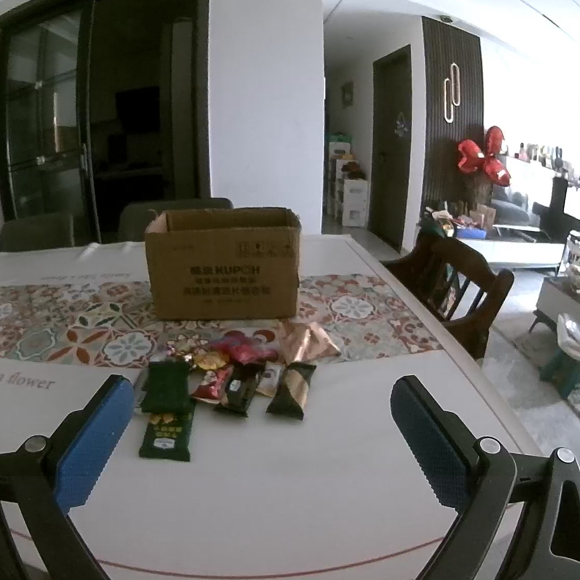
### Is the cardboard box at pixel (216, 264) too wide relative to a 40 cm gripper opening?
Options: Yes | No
No

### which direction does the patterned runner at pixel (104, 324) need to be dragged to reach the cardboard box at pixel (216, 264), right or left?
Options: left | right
right

